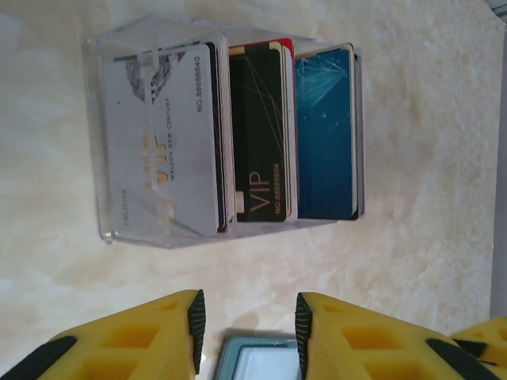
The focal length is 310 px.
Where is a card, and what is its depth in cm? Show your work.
Pixel: (256, 63)
Edges: (255, 44), (261, 221)
Span in the image = √((261 - 255)² + (221 - 44)²) = 177 px
Actual span ≈ 8.8 cm
Distance = focal length · actual span / span in the image = 310 · 8.8 / 177 = 15.4 cm
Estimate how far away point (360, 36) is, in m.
0.298
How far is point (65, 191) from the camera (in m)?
0.153
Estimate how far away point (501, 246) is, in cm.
58.9
